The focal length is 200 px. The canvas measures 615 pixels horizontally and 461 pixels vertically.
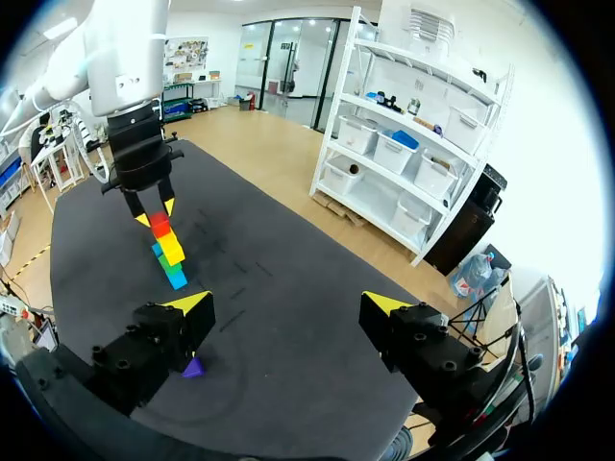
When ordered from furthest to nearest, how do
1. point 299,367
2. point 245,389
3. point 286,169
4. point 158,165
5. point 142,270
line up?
point 286,169
point 142,270
point 299,367
point 245,389
point 158,165

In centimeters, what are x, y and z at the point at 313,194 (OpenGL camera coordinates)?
(17.2, 27.2, -184.8)

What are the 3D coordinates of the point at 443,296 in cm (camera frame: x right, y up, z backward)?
(119.0, -57.9, -123.3)

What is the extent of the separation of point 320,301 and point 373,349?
0.470 feet

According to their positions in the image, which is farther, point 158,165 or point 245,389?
point 245,389

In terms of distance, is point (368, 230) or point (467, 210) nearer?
point (467, 210)

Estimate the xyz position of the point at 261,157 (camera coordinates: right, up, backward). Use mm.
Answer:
(-386, 786, -2268)

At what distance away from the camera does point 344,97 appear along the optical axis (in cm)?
125.1

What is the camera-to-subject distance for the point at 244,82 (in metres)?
3.583

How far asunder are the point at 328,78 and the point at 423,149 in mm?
2259

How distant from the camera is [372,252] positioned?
1481 millimetres

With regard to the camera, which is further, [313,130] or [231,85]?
[231,85]

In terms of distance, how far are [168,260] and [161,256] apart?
0.033 meters

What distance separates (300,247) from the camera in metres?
0.459

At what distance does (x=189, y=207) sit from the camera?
0.485m

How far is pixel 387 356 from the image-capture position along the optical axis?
0.071m

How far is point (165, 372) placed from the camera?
0.048 m

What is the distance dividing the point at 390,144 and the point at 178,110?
356.2 cm

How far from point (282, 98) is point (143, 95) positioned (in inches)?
157.27

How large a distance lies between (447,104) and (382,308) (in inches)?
72.31

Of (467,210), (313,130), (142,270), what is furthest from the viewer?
(313,130)

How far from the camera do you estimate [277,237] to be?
46.8 cm

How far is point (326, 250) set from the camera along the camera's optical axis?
464 mm
